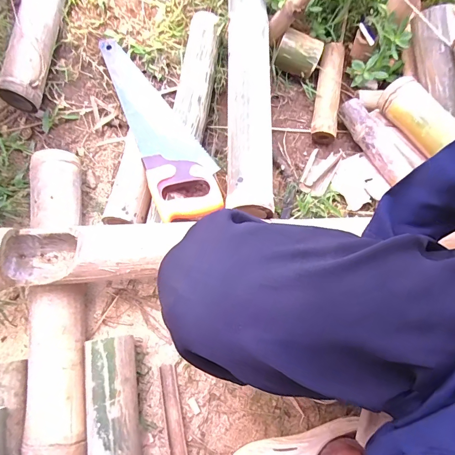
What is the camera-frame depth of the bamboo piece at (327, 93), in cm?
78.0
